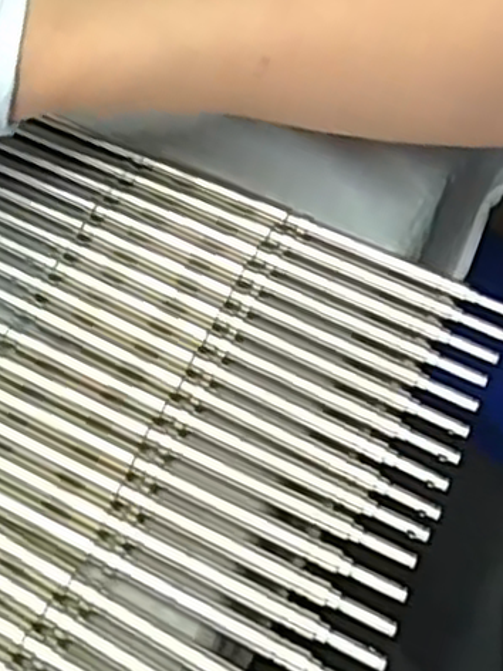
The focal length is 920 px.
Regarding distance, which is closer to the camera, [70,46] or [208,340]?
[70,46]

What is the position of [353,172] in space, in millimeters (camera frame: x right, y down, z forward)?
(41, -66, 372)

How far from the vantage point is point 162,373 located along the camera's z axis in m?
0.334

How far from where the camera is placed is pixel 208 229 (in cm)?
36.1

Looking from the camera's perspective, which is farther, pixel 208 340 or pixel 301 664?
pixel 208 340

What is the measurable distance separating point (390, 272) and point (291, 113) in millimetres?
72

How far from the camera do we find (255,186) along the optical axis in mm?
371

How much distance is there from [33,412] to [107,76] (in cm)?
12.0

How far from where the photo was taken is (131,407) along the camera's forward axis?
1.080 ft

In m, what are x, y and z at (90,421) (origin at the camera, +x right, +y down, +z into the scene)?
(-0.056, 0.029, 0.327)

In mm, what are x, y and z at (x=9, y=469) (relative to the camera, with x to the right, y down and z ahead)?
(-82, 44, 319)

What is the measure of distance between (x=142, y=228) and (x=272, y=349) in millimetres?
71

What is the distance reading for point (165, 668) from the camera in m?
0.296

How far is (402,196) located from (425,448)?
0.102m

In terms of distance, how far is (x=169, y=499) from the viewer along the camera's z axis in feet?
1.040

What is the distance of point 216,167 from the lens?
0.374 meters

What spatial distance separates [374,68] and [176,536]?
0.545 feet

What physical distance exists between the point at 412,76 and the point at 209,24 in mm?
71

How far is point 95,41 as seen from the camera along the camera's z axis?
304mm

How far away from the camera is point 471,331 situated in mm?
343

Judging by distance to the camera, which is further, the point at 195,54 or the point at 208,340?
the point at 208,340
